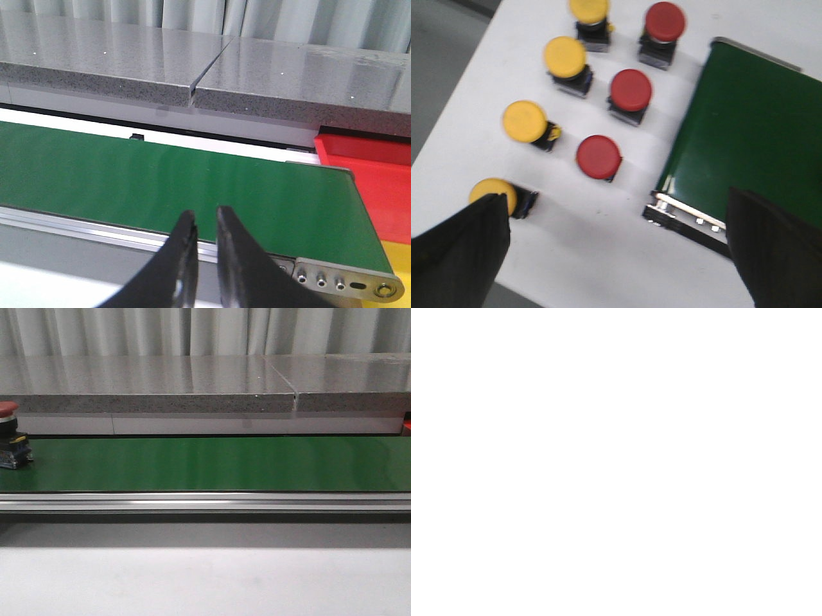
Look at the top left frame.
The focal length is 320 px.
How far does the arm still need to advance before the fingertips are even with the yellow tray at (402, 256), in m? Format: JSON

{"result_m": 0.173}

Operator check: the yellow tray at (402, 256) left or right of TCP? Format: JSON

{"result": "right"}

